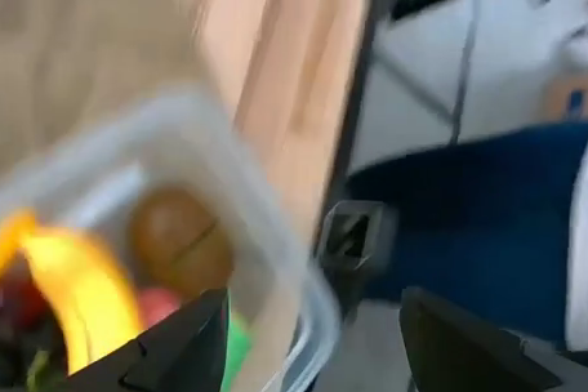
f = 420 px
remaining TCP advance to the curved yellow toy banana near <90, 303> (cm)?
about 5.1 cm

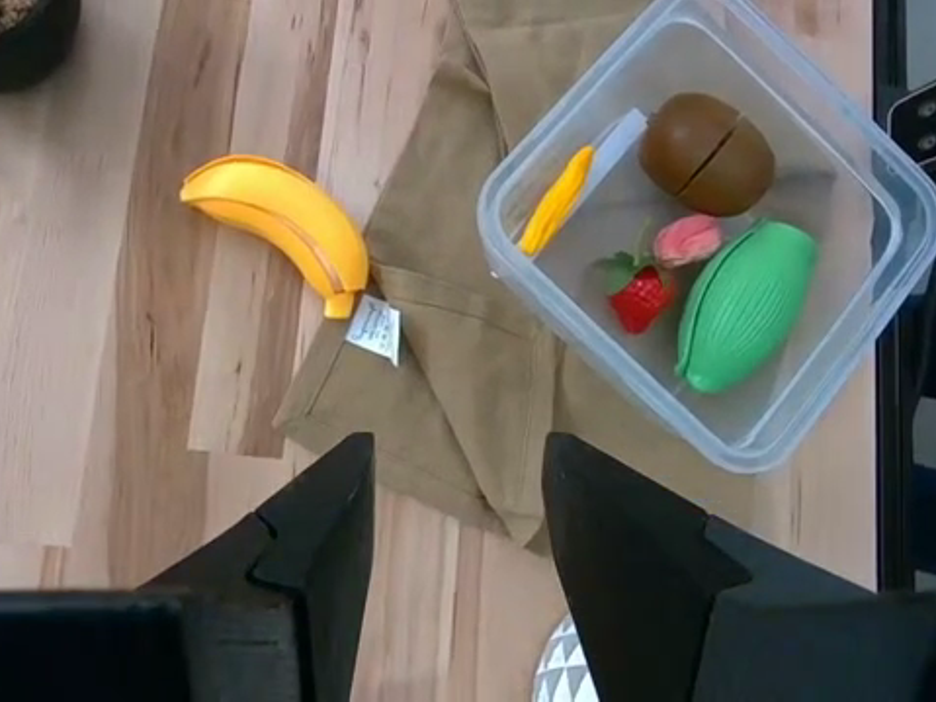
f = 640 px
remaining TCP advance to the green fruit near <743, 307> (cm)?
about 19.1 cm

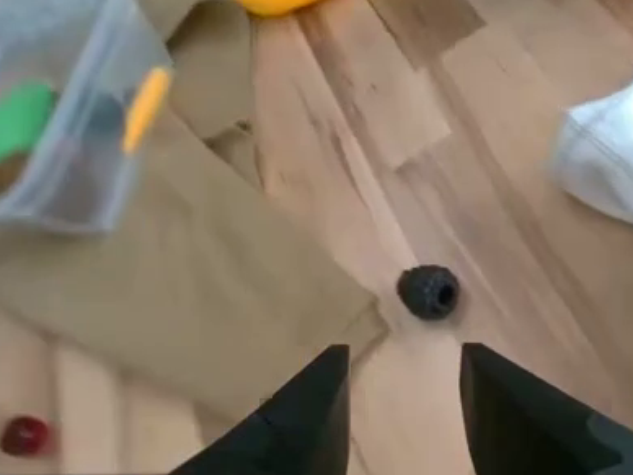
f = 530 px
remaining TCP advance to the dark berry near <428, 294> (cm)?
about 9.8 cm

